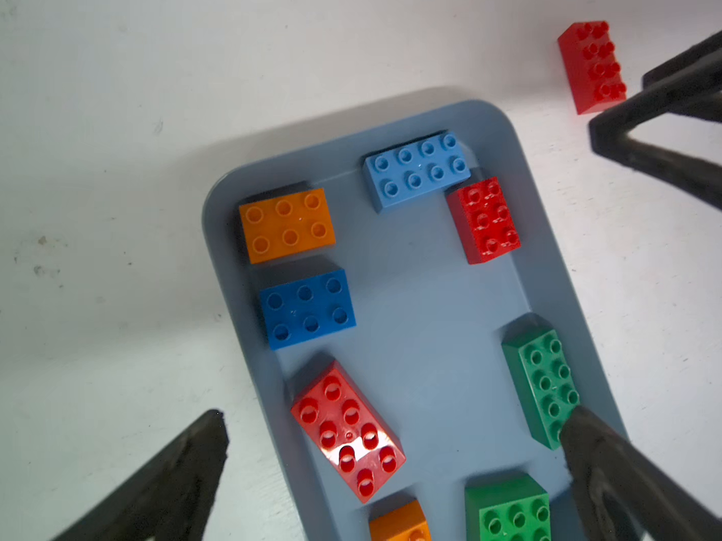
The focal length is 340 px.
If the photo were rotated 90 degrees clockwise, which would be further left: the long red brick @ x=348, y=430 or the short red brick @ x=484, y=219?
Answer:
the long red brick
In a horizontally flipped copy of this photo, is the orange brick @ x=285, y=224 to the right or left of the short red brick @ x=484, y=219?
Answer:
right
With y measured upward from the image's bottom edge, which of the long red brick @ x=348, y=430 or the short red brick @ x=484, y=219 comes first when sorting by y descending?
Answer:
the short red brick
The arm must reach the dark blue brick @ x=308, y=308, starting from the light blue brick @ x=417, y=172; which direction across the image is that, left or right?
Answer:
left
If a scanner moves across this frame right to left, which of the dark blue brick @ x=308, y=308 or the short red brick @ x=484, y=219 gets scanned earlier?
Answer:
the short red brick
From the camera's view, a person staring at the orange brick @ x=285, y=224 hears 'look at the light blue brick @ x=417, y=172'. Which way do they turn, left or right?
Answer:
right
